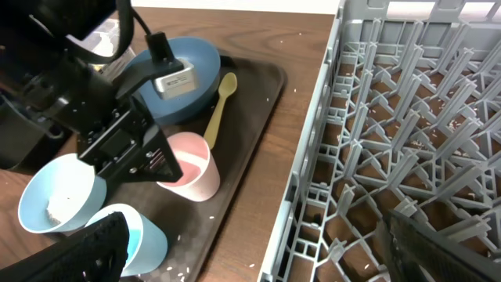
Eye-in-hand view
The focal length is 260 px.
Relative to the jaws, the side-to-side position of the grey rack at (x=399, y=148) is 197 mm right.
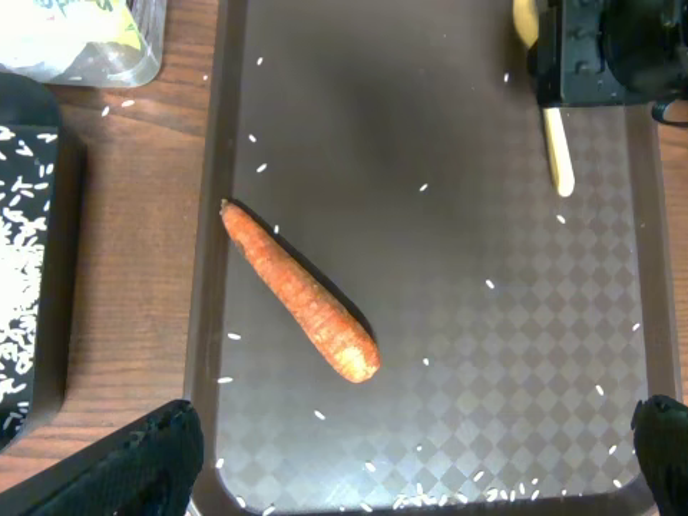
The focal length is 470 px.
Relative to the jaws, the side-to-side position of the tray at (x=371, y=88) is 28 mm left.
